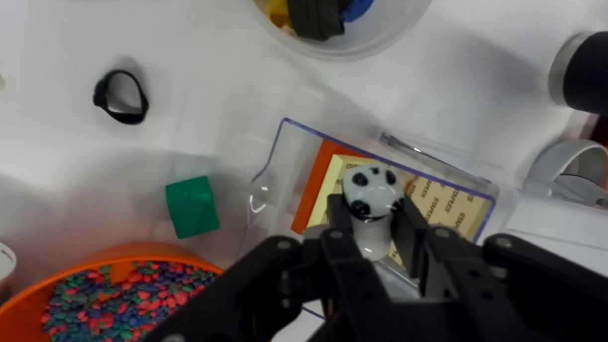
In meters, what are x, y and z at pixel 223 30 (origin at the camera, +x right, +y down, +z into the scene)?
(-0.052, -0.090, 0.232)

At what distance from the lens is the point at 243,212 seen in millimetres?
287

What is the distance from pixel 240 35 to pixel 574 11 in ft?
0.980

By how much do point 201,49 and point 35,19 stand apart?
0.087 metres

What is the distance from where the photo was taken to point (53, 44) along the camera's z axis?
20.5 centimetres

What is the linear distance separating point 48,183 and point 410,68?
26.9cm

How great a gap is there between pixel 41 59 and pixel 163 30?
0.224 ft

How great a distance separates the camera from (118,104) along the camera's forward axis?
0.740ft

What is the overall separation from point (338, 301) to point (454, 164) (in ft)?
0.946

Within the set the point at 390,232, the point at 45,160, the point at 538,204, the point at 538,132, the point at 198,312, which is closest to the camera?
the point at 198,312

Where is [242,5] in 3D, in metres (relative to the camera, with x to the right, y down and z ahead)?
(-0.039, -0.105, 0.230)

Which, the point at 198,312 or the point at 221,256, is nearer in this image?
the point at 198,312

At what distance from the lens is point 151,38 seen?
220 millimetres

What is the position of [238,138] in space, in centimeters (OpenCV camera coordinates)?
(-4.7, -2.3, 26.3)

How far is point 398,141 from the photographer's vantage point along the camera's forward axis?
0.957 ft

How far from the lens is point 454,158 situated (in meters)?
0.341

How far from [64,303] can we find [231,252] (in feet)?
0.384

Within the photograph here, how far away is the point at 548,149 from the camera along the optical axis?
380 millimetres

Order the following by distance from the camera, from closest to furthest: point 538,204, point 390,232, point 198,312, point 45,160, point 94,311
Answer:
1. point 198,312
2. point 390,232
3. point 538,204
4. point 45,160
5. point 94,311

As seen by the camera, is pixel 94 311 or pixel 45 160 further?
pixel 94 311

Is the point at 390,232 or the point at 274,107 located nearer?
the point at 390,232

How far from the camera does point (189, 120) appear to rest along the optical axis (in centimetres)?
24.6

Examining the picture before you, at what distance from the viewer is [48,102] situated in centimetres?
21.5
